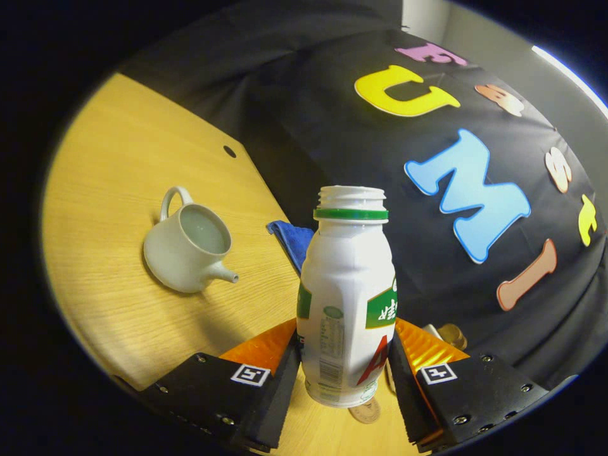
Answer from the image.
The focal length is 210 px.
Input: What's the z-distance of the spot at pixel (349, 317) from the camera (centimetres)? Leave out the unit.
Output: 8.3
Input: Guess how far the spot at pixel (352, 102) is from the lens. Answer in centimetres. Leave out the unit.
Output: 49.8
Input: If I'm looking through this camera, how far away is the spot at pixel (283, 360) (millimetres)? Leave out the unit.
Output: 84
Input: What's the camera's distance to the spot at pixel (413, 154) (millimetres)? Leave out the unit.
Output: 439
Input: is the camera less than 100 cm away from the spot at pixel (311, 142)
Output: Yep
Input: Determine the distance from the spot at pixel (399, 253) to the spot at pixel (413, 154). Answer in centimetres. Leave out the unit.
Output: 30.0
